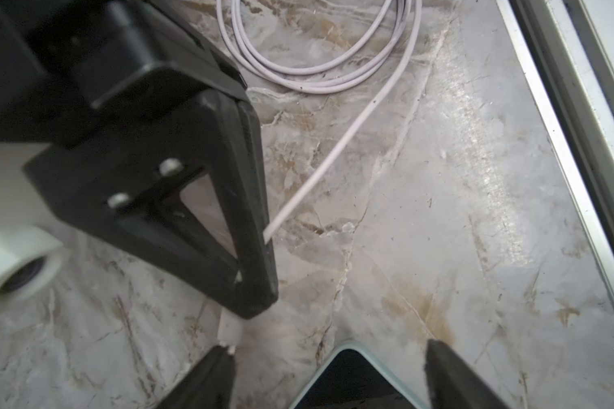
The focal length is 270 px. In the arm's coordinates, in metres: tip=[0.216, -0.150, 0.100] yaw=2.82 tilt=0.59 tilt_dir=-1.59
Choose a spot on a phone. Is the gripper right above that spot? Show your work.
Phone: pixel (354, 399)
Spot straight below the gripper: (356, 295)
Offset right in the picture ≈ -0.001 m
Offset up in the picture ≈ -0.057 m
Picture right, in the arm's axes = (cos(yaw), sin(yaw)) = (cos(2.82), sin(2.82)) = (-0.949, 0.316)
Picture up, in the arm's axes = (-sin(yaw), cos(yaw)) = (-0.316, -0.949)
Move = offset right · picture right + offset up · picture up = -0.001 · (-0.949, 0.316) + (-0.057) · (-0.316, -0.949) = (0.019, 0.054) m
Target = tip + move = (0.216, -0.150) + (0.019, 0.054) = (0.235, -0.096) m
Distance to move = √(0.019² + 0.054²) = 0.057 m
Lined up (within 0.02 m)? 0.057 ≥ 0.02, so no
